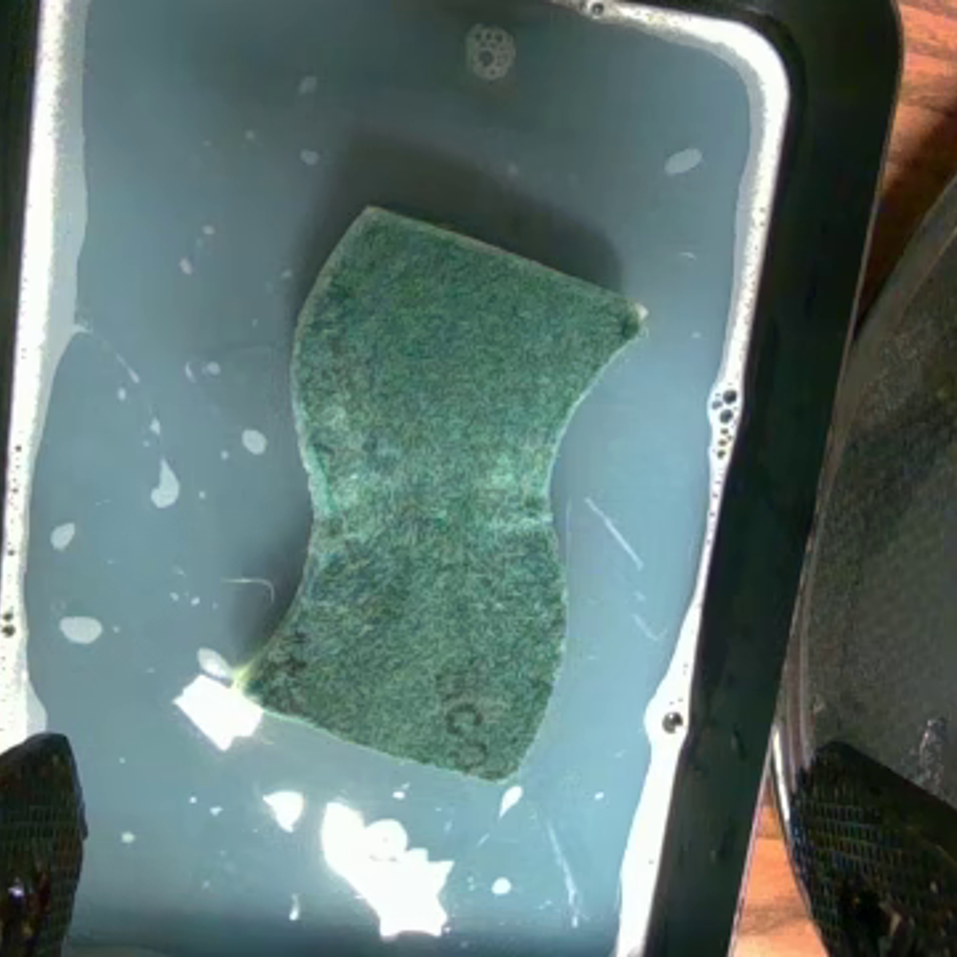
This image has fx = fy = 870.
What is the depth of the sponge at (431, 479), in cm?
19.1
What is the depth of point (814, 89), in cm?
20.0
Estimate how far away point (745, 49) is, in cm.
20.3
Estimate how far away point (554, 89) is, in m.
0.202
